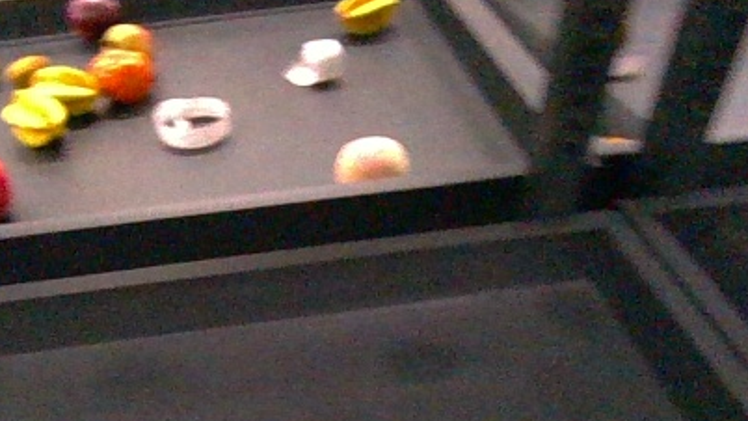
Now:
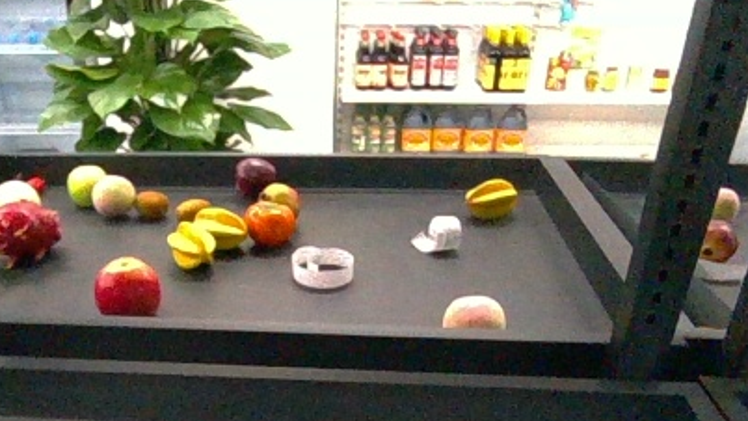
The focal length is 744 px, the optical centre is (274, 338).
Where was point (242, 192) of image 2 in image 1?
[82, 37]
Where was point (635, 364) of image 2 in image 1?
[552, 197]
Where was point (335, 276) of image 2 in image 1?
[210, 131]
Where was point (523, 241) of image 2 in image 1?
[408, 57]
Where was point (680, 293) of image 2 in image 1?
[596, 113]
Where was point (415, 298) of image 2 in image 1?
[303, 146]
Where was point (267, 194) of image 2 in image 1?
[113, 39]
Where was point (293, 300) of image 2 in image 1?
[167, 170]
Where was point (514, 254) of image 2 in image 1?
[400, 74]
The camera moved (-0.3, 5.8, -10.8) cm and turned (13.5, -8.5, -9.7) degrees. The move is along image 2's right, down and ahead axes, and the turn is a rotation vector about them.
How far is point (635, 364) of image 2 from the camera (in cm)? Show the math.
Same point in image 1: (552, 197)
Lens distortion: small
Corrected for the turn = (552, 197) rotated by (-13.5, 8.5, 9.7) degrees = (689, 431)
Disparity in y = 431 - 364 = 67 px
Pixels from centre = 431 - 338 = 93 px
Depth = (focal length × move down - pixels from centre × move ahead) / disparity = (744 × 5.8 - 93 × (-10.8)) / 67 = (4315.2 - (-1004.4)) / 67 = 5319.6 / 67 = 79.4 cm
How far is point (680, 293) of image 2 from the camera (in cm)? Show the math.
Same point in image 1: (596, 113)
Lens distortion: small
Corrected for the turn = (596, 113) rotated by (-13.5, 8.5, 9.7) degrees = (744, 352)
Disparity in x = 744 - 680 = 64 px
Pixels from centre = 744 - 274 = 470 px
Depth = (focal length × move right - pixels from centre × move ahead) / disparity = (744 × (-0.3) - 470 × (-10.8)) / 64 = (-223.2 - (-5076)) / 64 = 4852.8 / 64 = 75.8 cm
